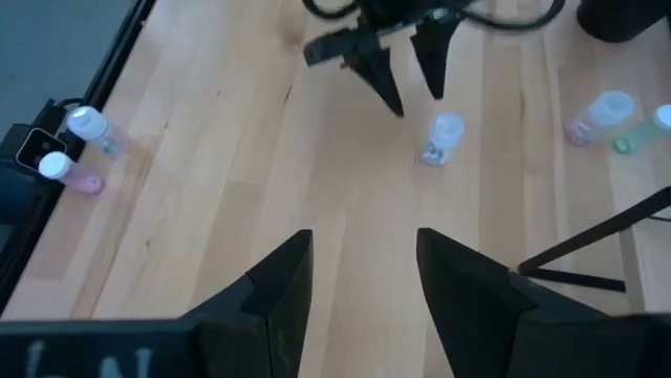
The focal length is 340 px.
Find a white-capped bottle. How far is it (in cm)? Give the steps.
Pixel: (87, 122)
Edge pixels: (90, 143), (107, 120)
Size in pixels = sqrt((107 - 90)^2 + (143 - 120)^2) = 29 px
Real size: about 3.0 cm
Distance = focal length * real size / size in pixels = 340 * 3.0 / 29 = 35.2 cm
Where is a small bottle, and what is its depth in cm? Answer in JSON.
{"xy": [59, 168], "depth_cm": 33.1}
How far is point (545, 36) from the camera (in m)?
0.452
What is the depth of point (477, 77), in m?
0.430
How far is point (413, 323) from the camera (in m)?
0.326
